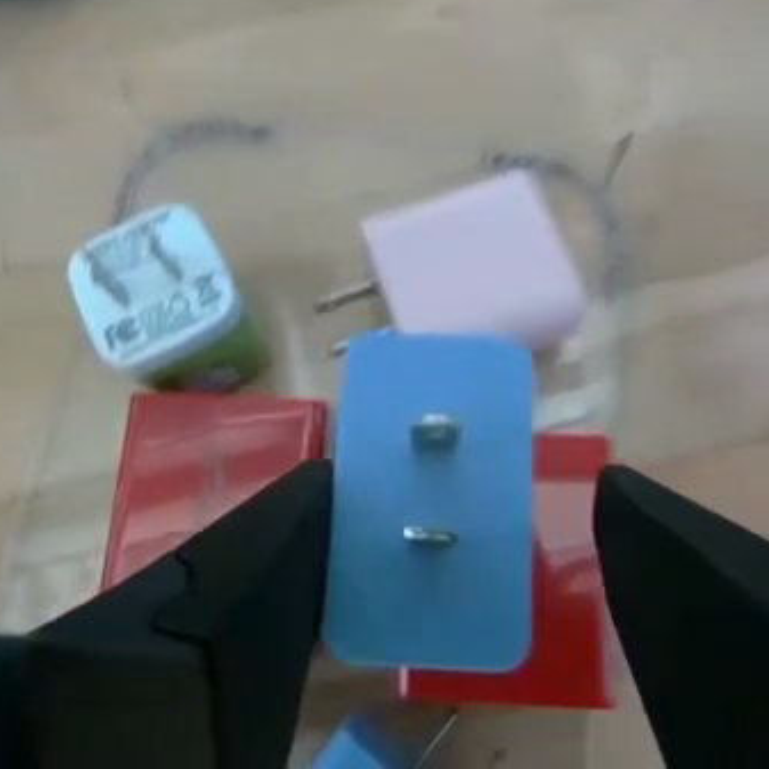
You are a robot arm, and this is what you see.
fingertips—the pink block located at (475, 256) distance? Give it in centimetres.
About 7.6 cm
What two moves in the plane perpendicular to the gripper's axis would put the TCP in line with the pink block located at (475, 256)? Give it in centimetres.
Right 0.9 cm, then up 2.1 cm
